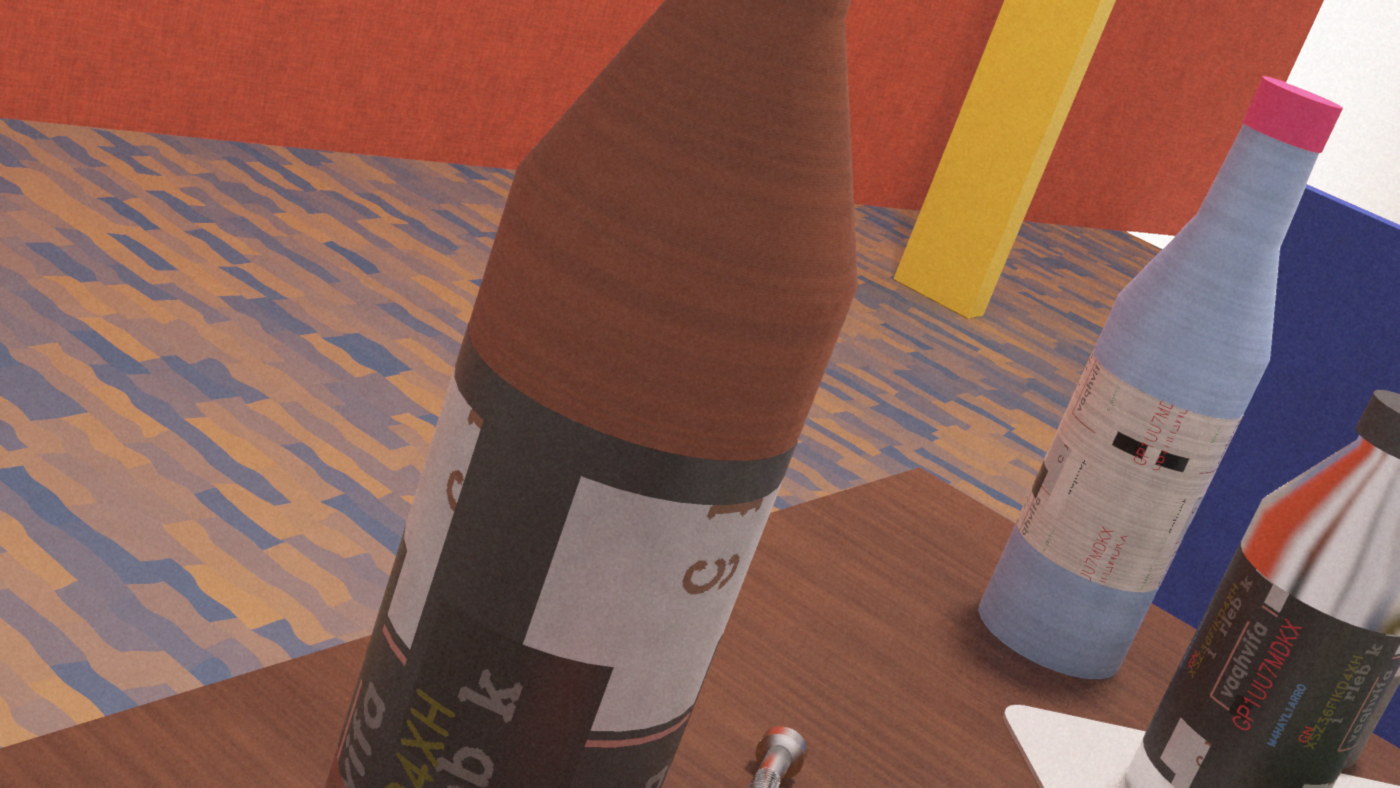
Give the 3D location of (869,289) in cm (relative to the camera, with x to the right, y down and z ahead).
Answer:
(35.7, -22.0, 373.3)

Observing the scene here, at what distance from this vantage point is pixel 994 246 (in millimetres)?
3718

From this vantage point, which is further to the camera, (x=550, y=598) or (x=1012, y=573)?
(x=1012, y=573)

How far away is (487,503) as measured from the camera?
0.36 m

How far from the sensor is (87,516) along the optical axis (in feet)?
6.19

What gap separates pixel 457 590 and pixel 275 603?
1.54 metres

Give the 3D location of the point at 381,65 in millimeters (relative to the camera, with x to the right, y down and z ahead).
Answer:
(-599, -618, 3335)

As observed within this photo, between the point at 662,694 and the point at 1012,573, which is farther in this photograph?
the point at 1012,573

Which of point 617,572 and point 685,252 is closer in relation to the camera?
point 685,252

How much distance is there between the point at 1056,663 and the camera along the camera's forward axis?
68.0 centimetres

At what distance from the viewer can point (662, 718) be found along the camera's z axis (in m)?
0.39

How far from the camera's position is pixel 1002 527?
0.80m

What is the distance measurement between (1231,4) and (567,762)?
16.526 feet

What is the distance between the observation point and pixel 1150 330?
0.64m

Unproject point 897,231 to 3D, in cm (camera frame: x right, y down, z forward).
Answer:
(47.8, -39.3, 429.2)

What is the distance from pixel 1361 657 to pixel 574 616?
0.999 ft

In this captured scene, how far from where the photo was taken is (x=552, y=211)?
348mm

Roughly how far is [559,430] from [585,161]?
0.05 meters

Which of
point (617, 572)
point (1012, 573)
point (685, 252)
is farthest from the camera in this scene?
point (1012, 573)

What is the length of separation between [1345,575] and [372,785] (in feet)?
1.03

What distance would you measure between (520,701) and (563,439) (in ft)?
0.20

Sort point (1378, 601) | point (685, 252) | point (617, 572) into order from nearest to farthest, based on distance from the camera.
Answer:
point (685, 252) < point (617, 572) < point (1378, 601)

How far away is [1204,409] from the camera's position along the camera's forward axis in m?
0.64
